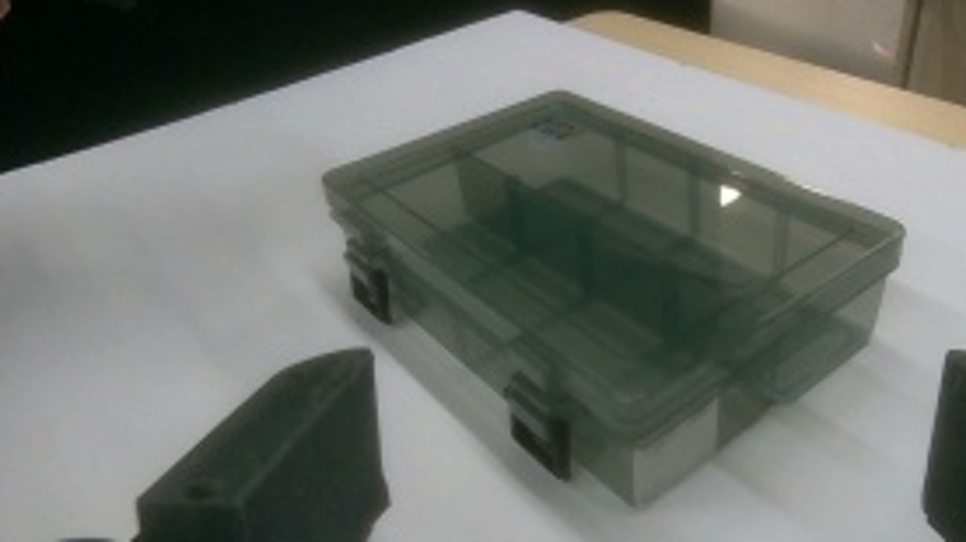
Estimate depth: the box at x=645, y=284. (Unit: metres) 0.294 m.
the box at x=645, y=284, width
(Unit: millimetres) 218 mm.
